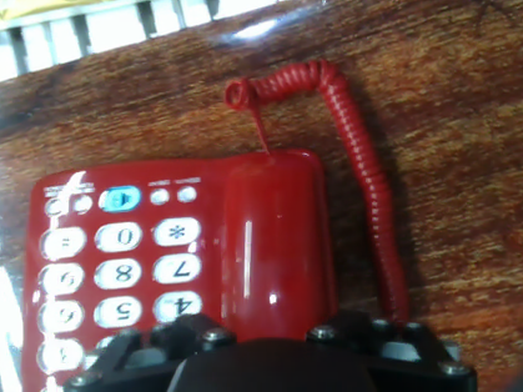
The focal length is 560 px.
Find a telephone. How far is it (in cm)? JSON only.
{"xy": [170, 237], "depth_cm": 28.6}
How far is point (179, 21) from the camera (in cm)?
32.4
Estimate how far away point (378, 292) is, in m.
0.31
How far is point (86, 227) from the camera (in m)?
0.29
